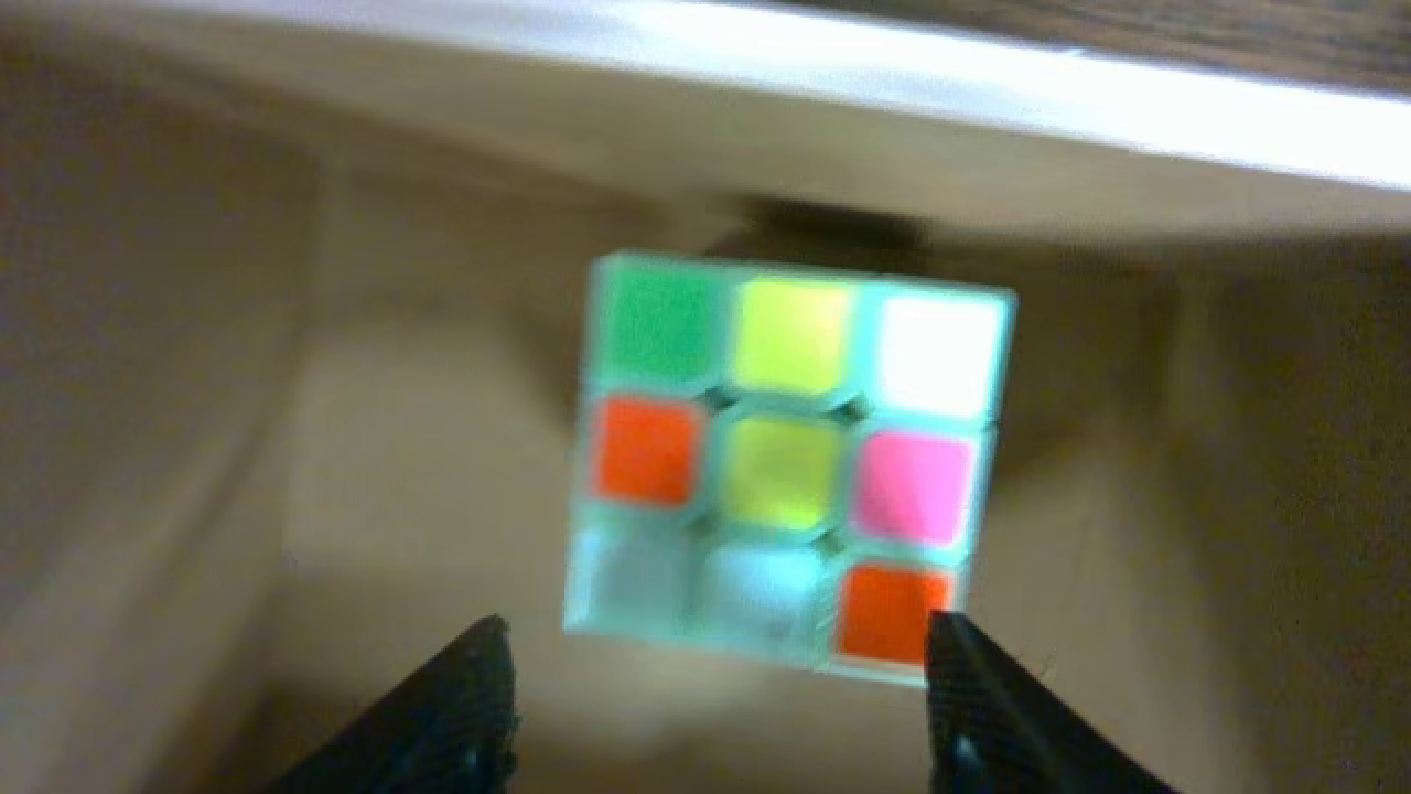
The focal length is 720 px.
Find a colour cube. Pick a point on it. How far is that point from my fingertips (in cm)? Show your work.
Where the fingertips would meet: pixel (697, 657), depth ~ 9.5 cm
Colour cube: pixel (790, 384), depth ~ 9.8 cm
Ahead = object depth - fingertip depth = 9.8 - 9.5 = 0.3 cm
Right of the fingertips ~ 1.3 cm
Down from the fingertips ~ -3.6 cm
Distance = sqrt(ahead**2 + right**2 + down**2) = sqrt(0.3**2 + 1.3**2 + (-3.6)**2) = 3.8 cm
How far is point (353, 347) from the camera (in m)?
0.166
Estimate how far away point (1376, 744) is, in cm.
15.1
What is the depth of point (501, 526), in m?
0.167
